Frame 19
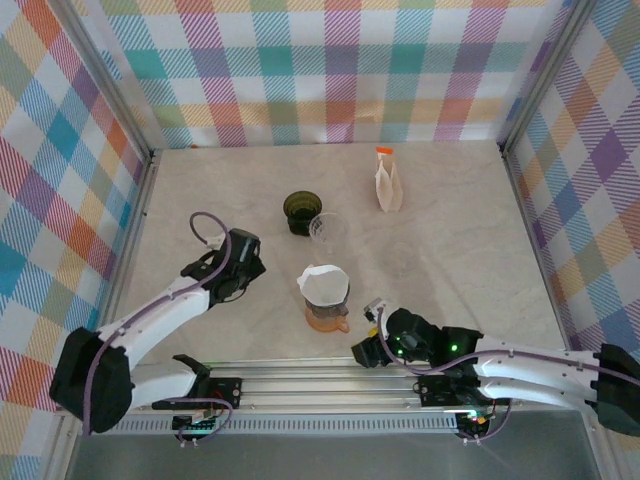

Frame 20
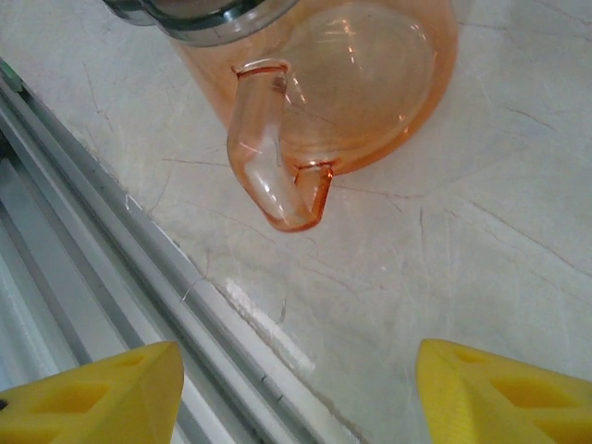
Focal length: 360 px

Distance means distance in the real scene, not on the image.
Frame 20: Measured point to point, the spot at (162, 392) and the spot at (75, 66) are 268 mm apart.
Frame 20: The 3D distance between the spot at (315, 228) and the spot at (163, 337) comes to 91 mm.
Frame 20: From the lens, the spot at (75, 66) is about 261 mm away.
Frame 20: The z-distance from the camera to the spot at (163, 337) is 173 mm.
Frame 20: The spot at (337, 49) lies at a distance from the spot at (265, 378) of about 150 mm.
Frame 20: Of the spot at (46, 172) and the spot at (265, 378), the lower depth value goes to the spot at (265, 378).
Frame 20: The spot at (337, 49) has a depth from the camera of 169 mm.
